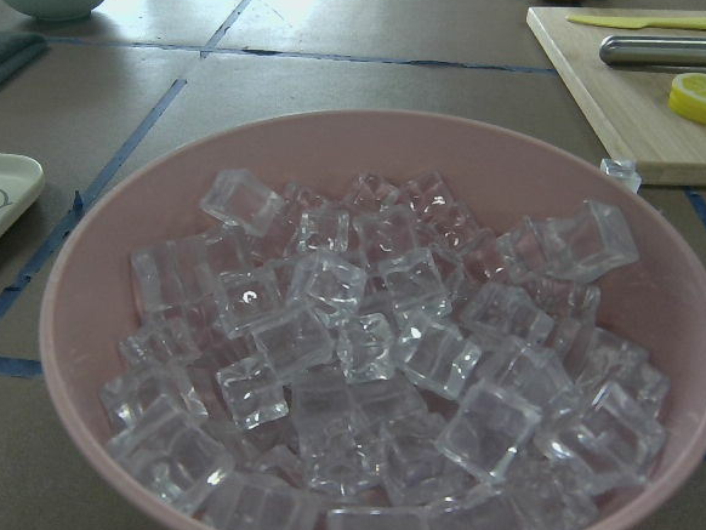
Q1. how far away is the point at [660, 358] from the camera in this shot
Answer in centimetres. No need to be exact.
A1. 19

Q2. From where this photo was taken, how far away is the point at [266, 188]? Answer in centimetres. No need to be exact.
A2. 24

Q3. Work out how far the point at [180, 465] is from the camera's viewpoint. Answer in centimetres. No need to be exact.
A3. 15

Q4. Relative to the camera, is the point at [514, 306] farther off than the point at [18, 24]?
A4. no

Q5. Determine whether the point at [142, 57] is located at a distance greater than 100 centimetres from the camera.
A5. no

